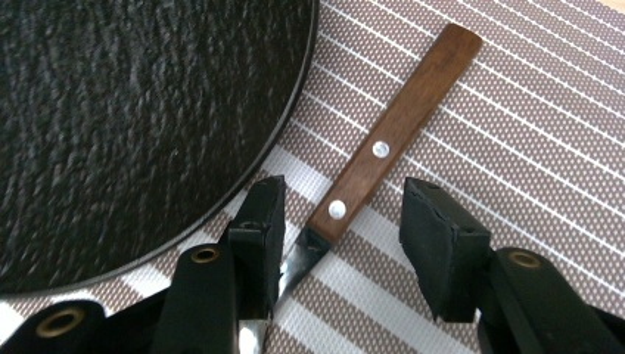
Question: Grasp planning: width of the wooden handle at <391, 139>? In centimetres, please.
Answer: It's about 1.5 centimetres across.

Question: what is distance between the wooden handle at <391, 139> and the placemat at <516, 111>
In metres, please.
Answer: Estimated: 0.055 metres.

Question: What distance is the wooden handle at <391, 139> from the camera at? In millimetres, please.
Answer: Looks like 123 millimetres.

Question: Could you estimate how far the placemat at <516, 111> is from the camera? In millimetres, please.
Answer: 130 millimetres, roughly.

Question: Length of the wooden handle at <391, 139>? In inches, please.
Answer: It comes to about 3.9 inches.

